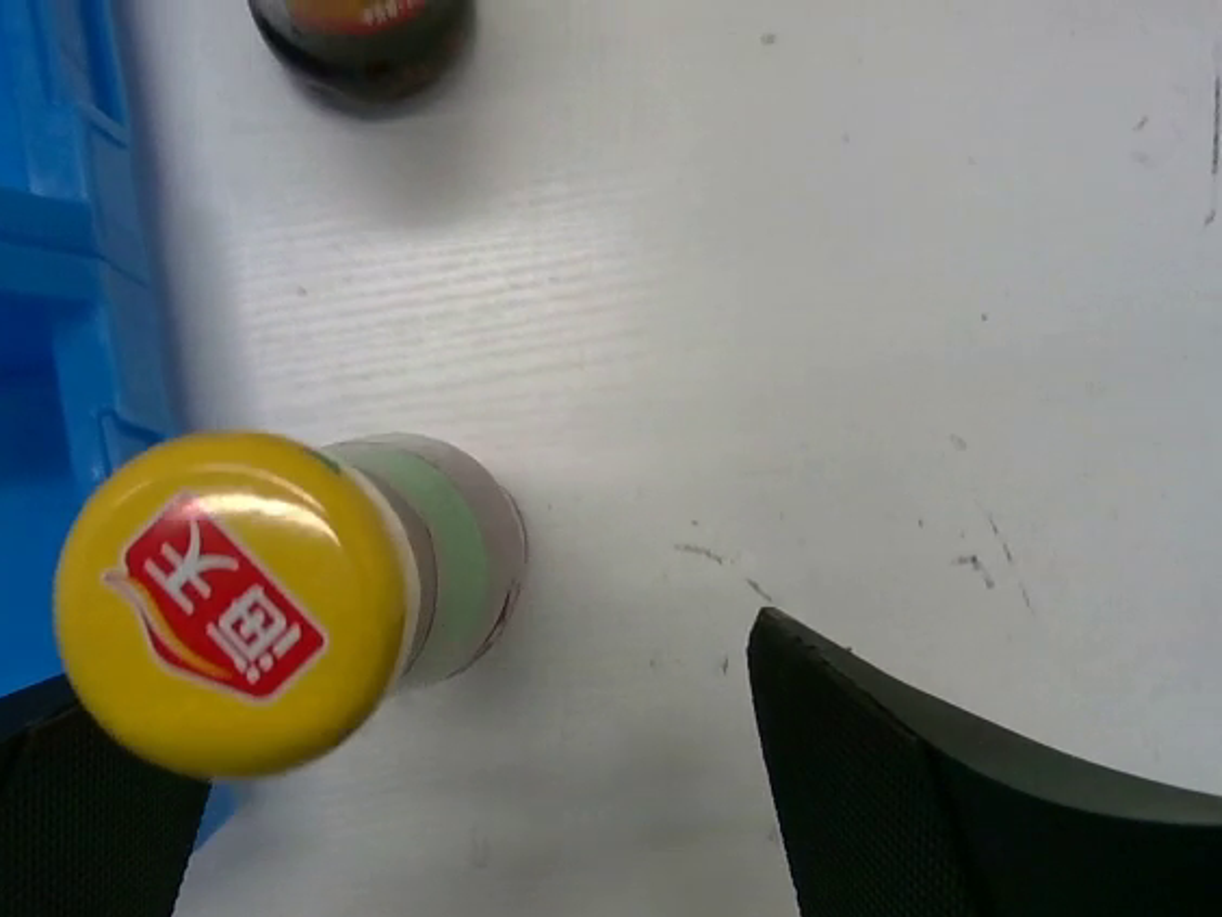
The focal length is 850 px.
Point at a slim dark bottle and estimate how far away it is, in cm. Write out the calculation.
Pixel: (367, 53)
Edges: (276, 52), (458, 52)
Size in pixels = 458 − 276 = 182 px
Physical size ≈ 5.2 cm
Distance = focal length × physical size / size in pixels = 850 × 5.2 / 182 = 24.3 cm
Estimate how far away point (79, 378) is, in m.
0.208
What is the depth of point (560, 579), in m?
0.265
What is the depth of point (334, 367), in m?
0.264
